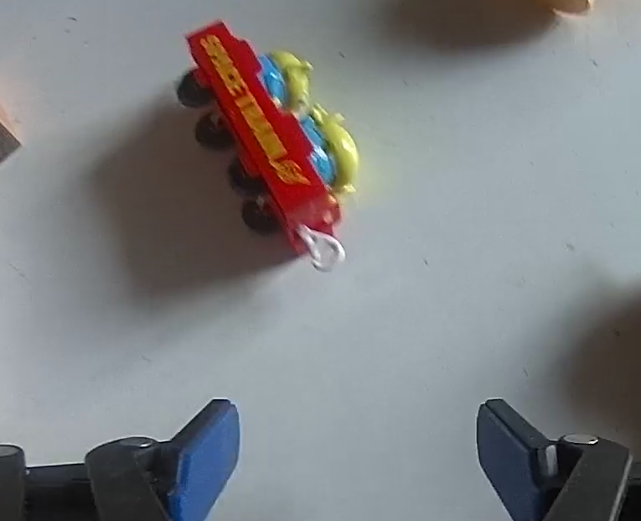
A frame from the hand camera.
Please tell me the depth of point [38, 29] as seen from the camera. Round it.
0.28 meters
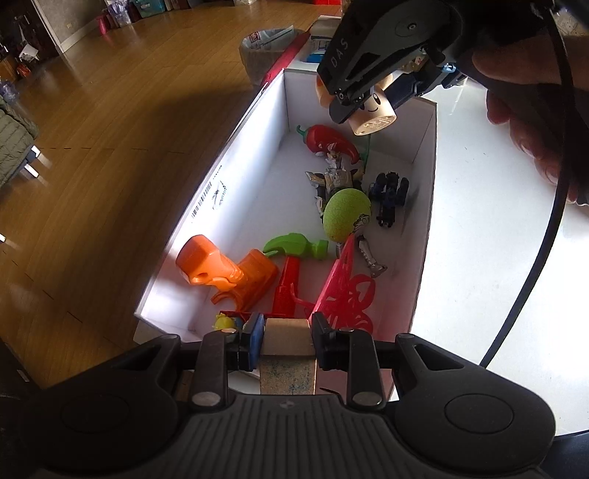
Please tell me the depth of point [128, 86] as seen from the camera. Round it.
1.07 meters
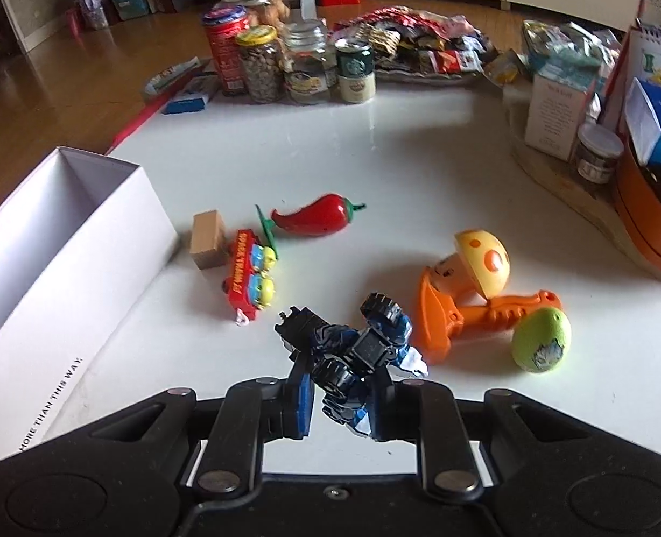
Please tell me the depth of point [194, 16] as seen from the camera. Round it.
2.10 meters
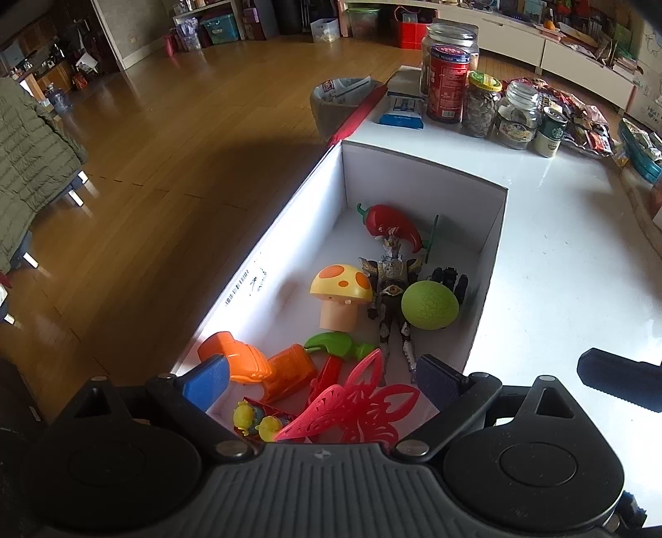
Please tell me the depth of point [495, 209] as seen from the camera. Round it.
0.29 meters
